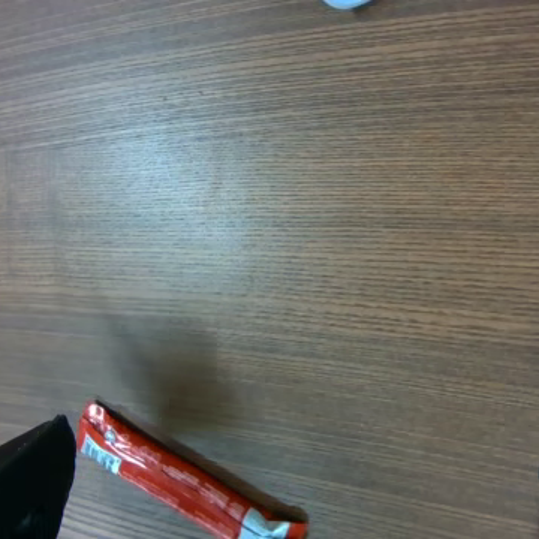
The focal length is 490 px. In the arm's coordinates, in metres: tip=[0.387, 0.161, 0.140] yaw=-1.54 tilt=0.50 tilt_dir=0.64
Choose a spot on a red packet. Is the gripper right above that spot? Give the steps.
Red packet: pixel (122, 446)
Going straight down, the gripper lands at: (401, 331)
Error right in the picture ~ -0.163 m
Error up in the picture ~ -0.078 m
Picture right, in the arm's axes = (cos(yaw), sin(yaw)) = (cos(-1.54), sin(-1.54)) = (0.031, -1.000)
Picture up, in the arm's axes = (-sin(yaw), cos(yaw)) = (1.000, 0.031)
Move = error right * picture right + error up * picture up = -0.163 * (0.031, -1.000) + (-0.078) * (1.000, 0.031) = (-0.083, 0.161) m
Goal = tip + move = (0.387, 0.161) + (-0.083, 0.161) = (0.304, 0.322) m
Length of the move = sqrt((-0.083)**2 + 0.161**2) = 0.181 m
Lined up (within 0.02 m)? 0.181 >= 0.02, so no
